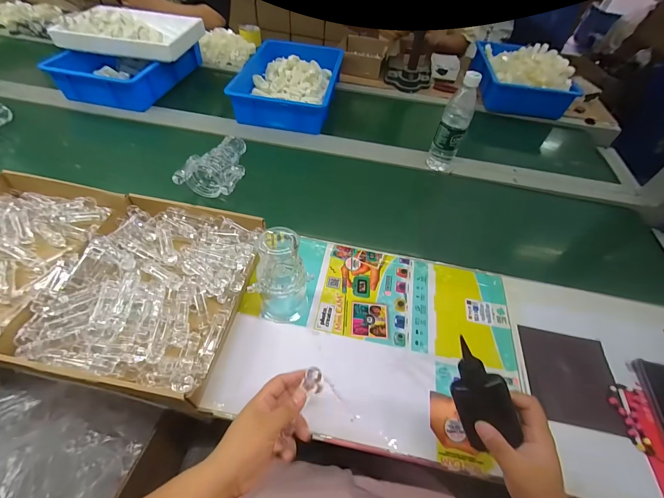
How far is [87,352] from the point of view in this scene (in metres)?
0.426

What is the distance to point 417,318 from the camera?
526 mm

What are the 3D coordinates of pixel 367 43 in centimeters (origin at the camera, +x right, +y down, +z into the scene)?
(14.3, -82.2, 121.5)

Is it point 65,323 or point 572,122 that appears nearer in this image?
point 65,323

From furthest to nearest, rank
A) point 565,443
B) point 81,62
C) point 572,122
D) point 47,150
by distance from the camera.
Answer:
point 572,122 > point 81,62 > point 47,150 > point 565,443

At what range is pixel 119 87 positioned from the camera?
0.830 meters

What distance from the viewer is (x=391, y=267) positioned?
584 mm

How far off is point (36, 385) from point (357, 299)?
1.840 ft

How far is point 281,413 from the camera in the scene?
336 mm

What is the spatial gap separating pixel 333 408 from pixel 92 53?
1158 mm

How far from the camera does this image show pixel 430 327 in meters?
0.518

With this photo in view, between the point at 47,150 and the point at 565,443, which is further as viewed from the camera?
the point at 47,150

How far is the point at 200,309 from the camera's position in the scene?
0.477 meters

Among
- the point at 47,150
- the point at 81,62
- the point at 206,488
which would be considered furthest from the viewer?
the point at 81,62

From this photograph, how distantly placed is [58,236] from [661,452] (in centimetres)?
102.4

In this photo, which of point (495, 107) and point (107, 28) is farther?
point (495, 107)

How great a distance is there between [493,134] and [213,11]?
1.296 m

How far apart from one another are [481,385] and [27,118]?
1181 millimetres

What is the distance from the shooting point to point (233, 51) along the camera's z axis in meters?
1.122

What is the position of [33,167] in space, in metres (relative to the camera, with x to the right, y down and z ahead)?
(-0.791, -0.215, 0.803)

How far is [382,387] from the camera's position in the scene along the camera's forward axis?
445 mm

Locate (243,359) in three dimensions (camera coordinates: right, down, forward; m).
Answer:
(-0.139, 0.175, 0.478)

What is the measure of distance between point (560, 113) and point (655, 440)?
3.123 feet
